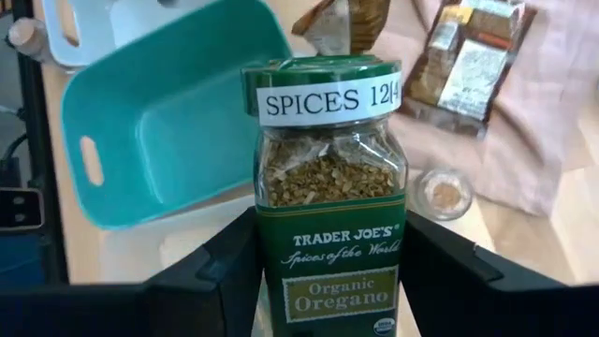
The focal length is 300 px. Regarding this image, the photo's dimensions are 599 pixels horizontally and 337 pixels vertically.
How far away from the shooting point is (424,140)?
0.896ft

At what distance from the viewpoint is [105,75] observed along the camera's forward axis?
27.4cm

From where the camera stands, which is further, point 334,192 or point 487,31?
point 487,31

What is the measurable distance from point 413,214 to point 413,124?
7.99 inches

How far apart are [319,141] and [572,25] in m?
0.314

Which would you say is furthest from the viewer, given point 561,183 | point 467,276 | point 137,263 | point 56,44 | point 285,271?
point 137,263

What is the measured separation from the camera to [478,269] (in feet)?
0.201

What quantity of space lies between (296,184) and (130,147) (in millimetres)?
300

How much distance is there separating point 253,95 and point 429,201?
177mm

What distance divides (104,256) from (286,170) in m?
0.342

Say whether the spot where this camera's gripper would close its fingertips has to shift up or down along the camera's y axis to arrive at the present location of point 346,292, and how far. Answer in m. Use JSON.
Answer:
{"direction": "down", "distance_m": 0.018}

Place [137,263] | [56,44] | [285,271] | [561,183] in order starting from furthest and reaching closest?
[137,263], [56,44], [561,183], [285,271]

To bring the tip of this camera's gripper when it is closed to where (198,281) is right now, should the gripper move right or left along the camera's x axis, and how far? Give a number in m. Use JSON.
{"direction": "left", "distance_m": 0.030}

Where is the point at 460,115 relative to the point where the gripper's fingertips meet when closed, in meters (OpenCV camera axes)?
(0.130, -0.064, 0.155)

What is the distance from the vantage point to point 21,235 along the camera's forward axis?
321mm

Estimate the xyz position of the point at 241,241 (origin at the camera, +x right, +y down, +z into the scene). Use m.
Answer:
(-0.014, 0.018, 0.076)

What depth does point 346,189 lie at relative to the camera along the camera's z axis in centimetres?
8.1

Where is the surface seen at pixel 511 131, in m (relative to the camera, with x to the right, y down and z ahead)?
(0.182, -0.031, 0.258)

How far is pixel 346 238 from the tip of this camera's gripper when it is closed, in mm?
25

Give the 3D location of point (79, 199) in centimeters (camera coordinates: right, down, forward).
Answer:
(-18.2, 2.6, 24.9)

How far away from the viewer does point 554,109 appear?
0.255 m

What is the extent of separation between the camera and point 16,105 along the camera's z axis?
0.386 m

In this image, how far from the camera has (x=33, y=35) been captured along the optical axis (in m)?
0.311

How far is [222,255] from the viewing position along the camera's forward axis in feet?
0.226

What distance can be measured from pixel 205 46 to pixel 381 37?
166 mm

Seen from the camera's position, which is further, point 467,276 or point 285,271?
point 285,271
